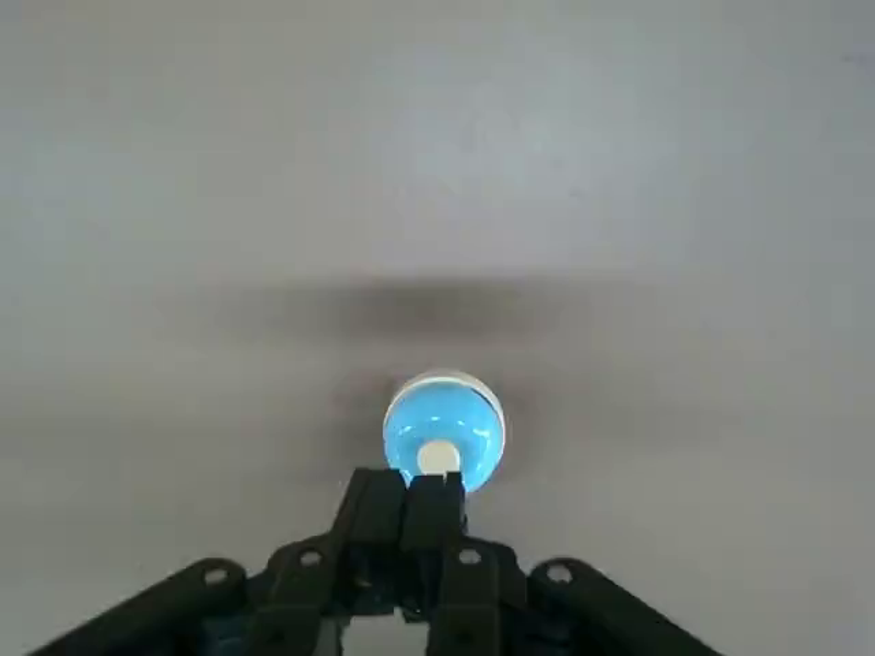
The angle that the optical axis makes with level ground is 78 degrees.
